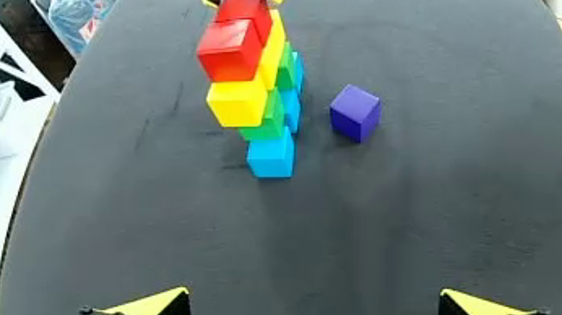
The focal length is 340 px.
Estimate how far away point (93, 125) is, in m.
0.344
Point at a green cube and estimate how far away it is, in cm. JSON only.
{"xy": [270, 129], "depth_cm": 24.7}
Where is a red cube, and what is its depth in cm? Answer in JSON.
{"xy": [229, 47], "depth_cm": 19.2}
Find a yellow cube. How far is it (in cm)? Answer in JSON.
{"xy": [237, 101], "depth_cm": 20.9}
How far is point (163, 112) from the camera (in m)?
0.335
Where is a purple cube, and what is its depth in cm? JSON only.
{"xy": [353, 109], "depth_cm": 26.7}
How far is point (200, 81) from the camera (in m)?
0.347
